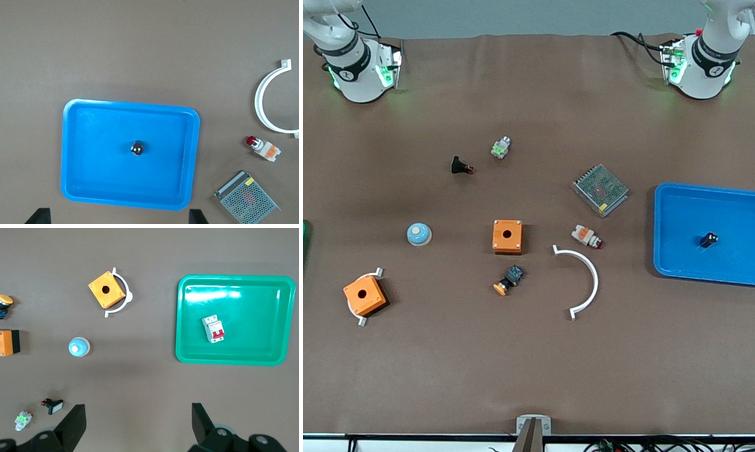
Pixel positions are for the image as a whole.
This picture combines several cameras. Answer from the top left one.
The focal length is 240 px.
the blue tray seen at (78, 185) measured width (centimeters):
34
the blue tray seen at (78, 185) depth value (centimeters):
63
